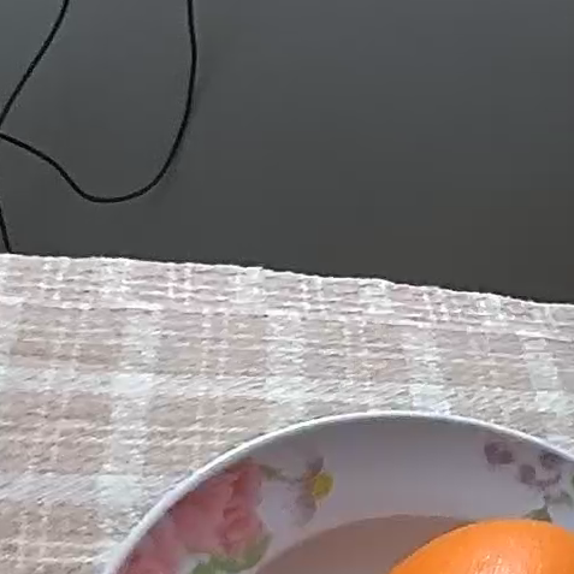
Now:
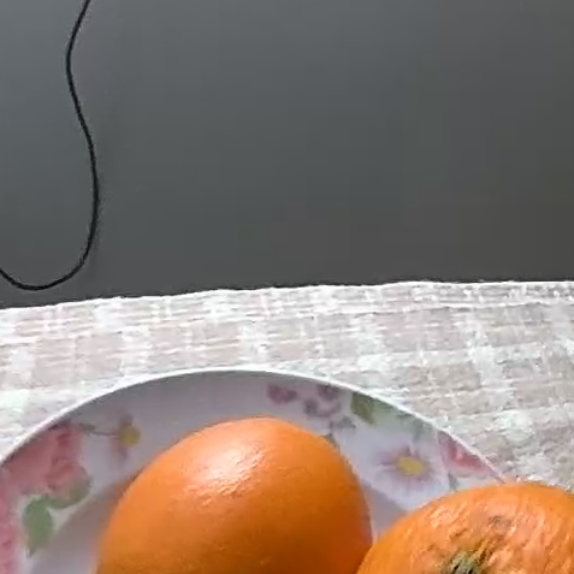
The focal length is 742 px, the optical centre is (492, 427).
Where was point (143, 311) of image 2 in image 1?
[289, 290]
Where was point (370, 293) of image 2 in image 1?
[538, 311]
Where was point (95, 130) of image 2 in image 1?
[204, 41]
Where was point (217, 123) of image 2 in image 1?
[339, 59]
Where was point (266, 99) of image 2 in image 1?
[398, 44]
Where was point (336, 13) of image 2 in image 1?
out of view
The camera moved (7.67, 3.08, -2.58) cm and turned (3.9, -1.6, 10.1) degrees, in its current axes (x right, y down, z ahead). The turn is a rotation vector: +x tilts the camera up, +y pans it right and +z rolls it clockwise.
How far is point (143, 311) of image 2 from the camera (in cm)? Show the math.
Match in image 1: (289, 290)
Lens distortion: too large to triangulate
Depth ~ 28.6 cm
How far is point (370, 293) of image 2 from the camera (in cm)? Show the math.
Match in image 1: (538, 311)
Lens distortion: small
Without the rotation = (538, 311) rotated by (-3.9, 1.6, -10.1) degrees = (542, 354)
Disparity in x = 542 - 370 = 172 px
Pixels from centre = 542 - 492 = 50 px
Depth = (focal length * move right - pixels from centre * move ahead) / disparity = (742 * 7.67 - 50 * (-2.58)) / 172 = (5691.14 - (-129)) / 172 = 5820.14 / 172 = 33.8 cm
